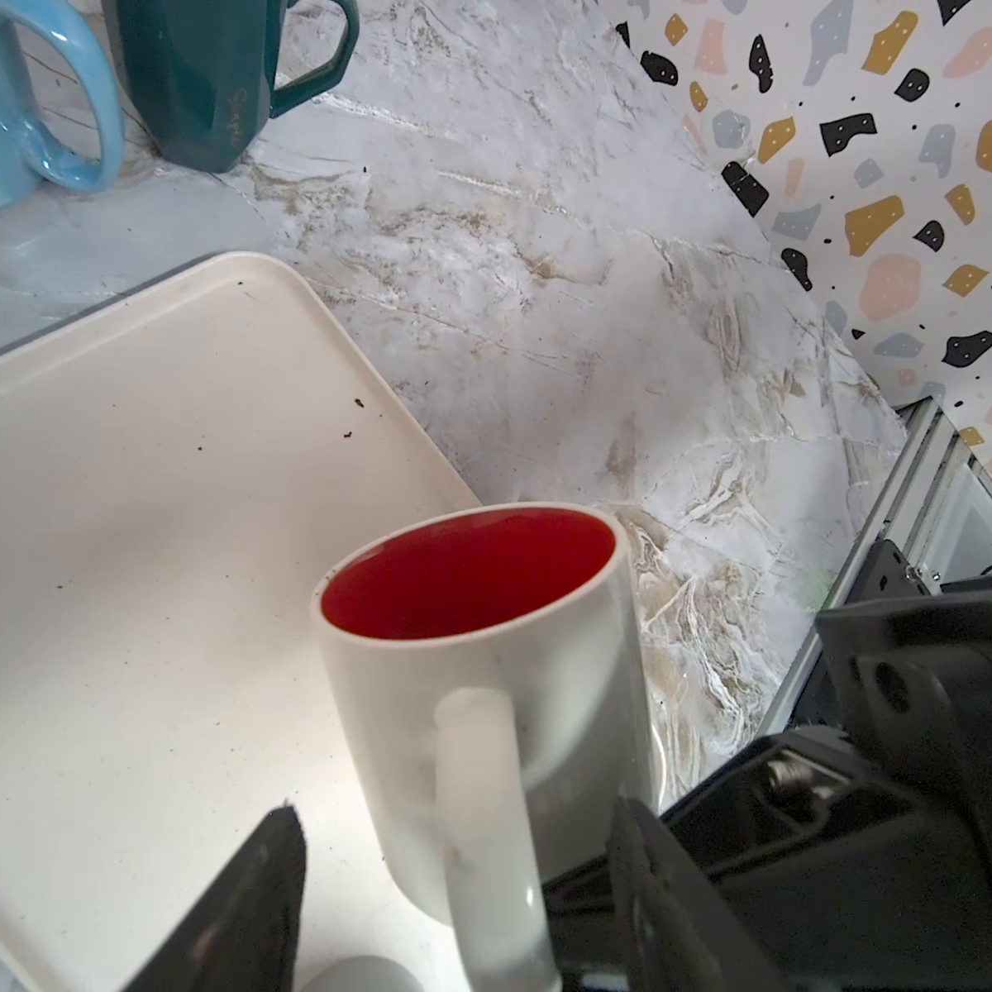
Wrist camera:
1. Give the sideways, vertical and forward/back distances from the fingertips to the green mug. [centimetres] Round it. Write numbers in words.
twelve centimetres to the left / fifteen centimetres up / twenty-six centimetres forward
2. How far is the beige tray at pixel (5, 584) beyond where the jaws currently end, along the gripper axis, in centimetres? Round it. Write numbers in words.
fourteen centimetres
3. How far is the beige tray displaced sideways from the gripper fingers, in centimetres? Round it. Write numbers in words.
nineteen centimetres to the left
